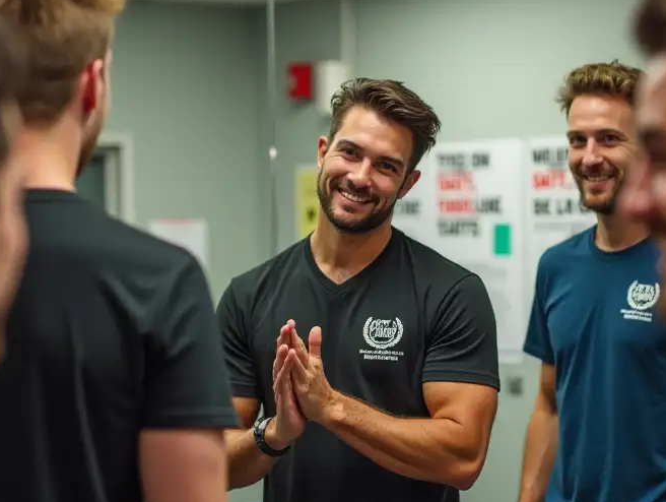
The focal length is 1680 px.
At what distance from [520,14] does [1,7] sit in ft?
6.16

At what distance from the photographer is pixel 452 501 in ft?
9.37

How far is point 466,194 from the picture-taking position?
3.30m

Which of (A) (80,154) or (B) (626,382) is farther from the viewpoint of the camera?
(B) (626,382)

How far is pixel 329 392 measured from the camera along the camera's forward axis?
269 centimetres

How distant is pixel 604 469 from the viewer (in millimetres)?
3061

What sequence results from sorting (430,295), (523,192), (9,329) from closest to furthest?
1. (9,329)
2. (430,295)
3. (523,192)

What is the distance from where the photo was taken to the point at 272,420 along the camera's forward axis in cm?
272

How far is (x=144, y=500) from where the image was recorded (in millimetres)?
1738

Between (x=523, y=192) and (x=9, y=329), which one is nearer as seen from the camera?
(x=9, y=329)

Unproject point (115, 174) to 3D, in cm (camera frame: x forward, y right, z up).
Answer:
(294, -38, 13)

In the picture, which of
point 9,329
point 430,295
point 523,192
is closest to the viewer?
point 9,329

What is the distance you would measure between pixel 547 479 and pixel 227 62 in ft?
3.30

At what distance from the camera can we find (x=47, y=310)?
1.67m

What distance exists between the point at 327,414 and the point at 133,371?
3.31ft

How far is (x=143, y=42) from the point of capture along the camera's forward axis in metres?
3.00

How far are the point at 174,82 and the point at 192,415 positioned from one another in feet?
4.74

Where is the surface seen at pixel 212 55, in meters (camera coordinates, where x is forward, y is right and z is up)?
(3.07, -0.22, 0.35)

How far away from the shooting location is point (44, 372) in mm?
1662

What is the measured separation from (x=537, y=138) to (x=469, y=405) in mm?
787

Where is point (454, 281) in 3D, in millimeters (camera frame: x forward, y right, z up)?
(2900, 210, -53)

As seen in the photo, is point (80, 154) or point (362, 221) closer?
point (80, 154)

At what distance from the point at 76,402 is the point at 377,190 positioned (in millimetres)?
1294
